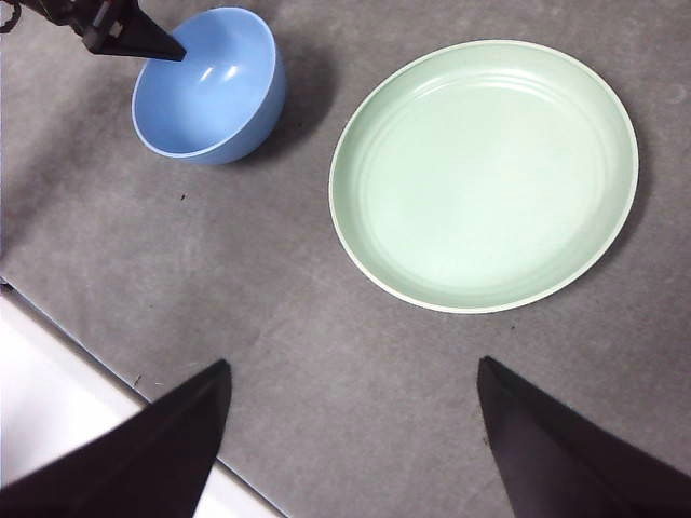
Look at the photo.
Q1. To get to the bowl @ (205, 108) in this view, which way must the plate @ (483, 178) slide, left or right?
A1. Left.

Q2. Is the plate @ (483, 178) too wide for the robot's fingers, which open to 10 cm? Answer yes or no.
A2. Yes.

